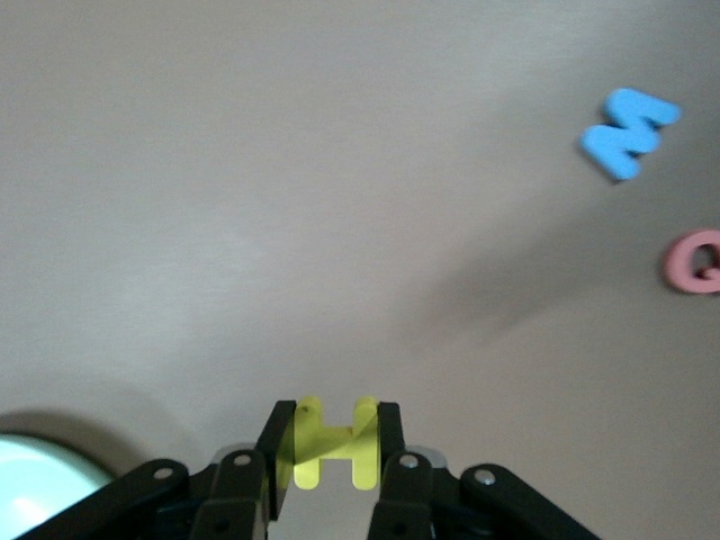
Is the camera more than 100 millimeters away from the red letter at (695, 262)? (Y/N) Y.
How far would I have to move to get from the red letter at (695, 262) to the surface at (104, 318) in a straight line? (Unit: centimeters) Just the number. 33.8
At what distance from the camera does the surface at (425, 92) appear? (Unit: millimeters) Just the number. 222
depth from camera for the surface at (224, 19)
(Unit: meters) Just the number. 0.226
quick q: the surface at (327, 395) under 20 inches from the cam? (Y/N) Y.
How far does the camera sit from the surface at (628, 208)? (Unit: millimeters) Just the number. 221
